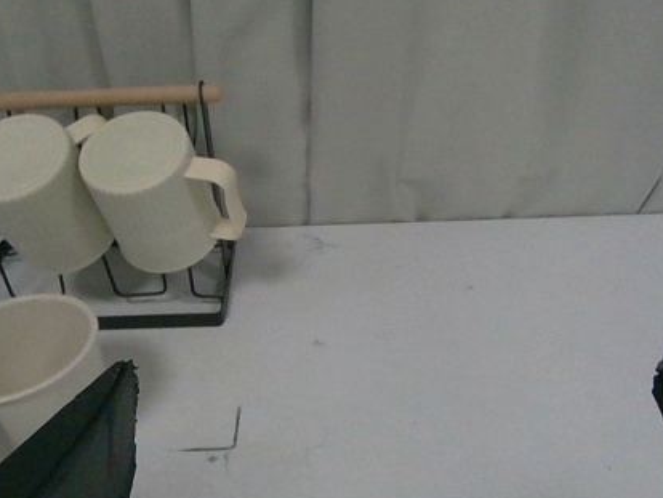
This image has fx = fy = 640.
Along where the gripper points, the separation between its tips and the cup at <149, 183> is 0.293 m.
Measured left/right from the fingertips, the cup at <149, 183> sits 0.118 m to the left.
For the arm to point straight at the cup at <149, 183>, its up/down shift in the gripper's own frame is 0.115 m down.
